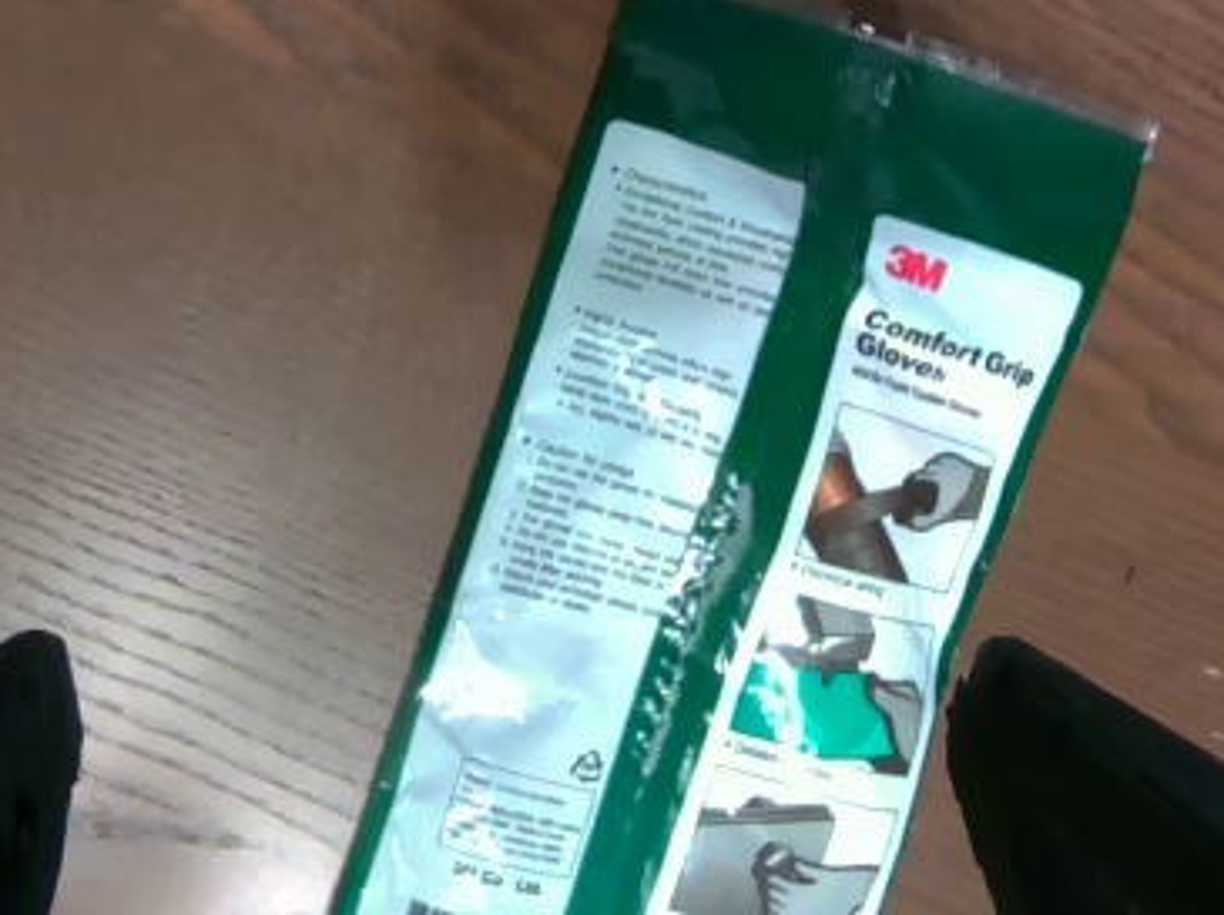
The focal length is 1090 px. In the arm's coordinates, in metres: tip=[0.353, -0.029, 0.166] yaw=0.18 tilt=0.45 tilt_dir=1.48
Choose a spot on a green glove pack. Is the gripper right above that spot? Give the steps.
Green glove pack: pixel (840, 222)
Going straight down, the gripper lands at: (409, 434)
Gap right in the image ≈ 0.102 m
Gap up in the image ≈ 0.053 m
Image right, in the arm's axes = (cos(yaw), sin(yaw)) = (cos(0.18), sin(0.18)) = (0.984, 0.179)
Image up, in the arm's axes = (-sin(yaw), cos(yaw)) = (-0.179, 0.984)
Move = gap right × image right + gap up × image up = 0.102 × (0.984, 0.179) + 0.053 × (-0.179, 0.984) = (0.091, 0.070) m
New position = tip + move = (0.353, -0.029) + (0.091, 0.070) = (0.444, 0.041) m
Distance to move = √(0.091² + 0.070²) = 0.115 m
Lined up (within 0.02 m)? 0.115 ≥ 0.02, so no
